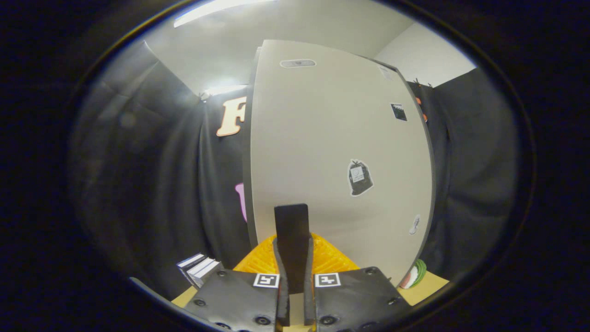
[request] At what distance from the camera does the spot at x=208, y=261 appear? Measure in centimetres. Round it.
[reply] 39 cm
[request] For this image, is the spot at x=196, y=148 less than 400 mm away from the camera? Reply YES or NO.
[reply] NO
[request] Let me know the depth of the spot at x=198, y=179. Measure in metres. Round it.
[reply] 0.75 m
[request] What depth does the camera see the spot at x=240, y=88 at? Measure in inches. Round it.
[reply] 34 in
